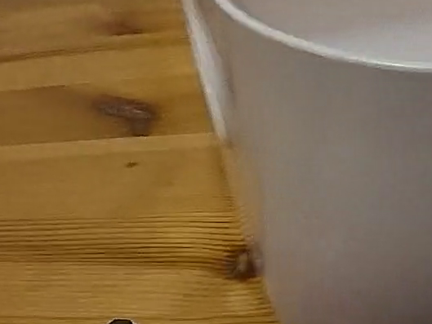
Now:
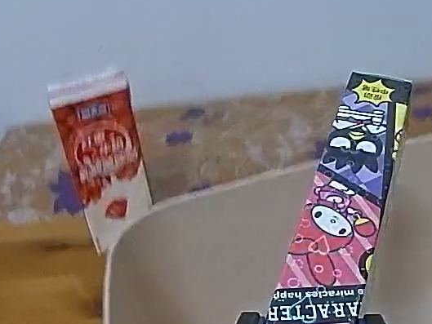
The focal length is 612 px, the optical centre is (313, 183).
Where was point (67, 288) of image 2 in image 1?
[85, 14]
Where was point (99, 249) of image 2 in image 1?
out of view
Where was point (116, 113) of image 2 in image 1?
out of view
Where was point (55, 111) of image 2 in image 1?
out of view
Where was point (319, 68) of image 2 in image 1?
out of view
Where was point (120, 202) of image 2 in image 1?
out of view
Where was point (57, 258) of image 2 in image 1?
out of view
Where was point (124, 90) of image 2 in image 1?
out of view
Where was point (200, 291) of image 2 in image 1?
out of view
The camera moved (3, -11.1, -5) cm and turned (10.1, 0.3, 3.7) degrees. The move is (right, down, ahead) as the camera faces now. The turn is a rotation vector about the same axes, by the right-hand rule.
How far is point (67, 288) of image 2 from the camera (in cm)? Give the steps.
Match in image 1: (85, 14)
Lens distortion: too large to triangulate
Depth ≈ 42.1 cm
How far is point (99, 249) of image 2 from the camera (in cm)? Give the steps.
Match in image 1: out of view, so can't triangulate
Depth ≈ 45.0 cm
